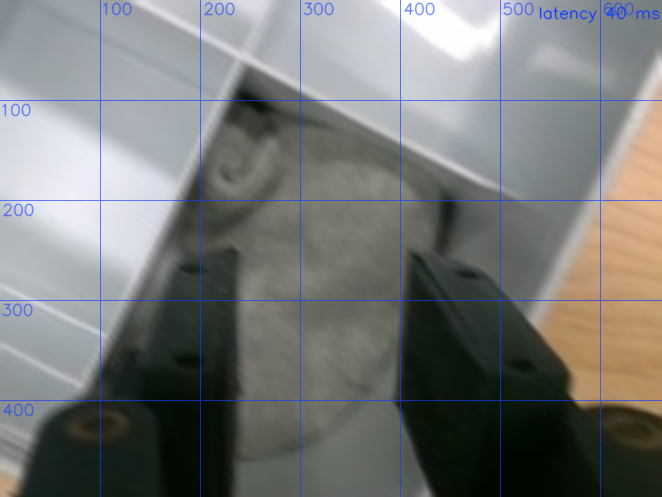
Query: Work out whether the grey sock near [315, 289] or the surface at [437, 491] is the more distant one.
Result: The grey sock near [315, 289]
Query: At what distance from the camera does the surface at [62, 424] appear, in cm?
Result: ~7 cm
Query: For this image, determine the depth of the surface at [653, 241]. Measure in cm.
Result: ~21 cm
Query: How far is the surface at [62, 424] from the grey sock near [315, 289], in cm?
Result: ~10 cm
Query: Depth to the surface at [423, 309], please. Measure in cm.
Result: ~9 cm
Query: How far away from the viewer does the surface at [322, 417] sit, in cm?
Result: ~16 cm
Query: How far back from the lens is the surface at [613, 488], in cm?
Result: ~6 cm
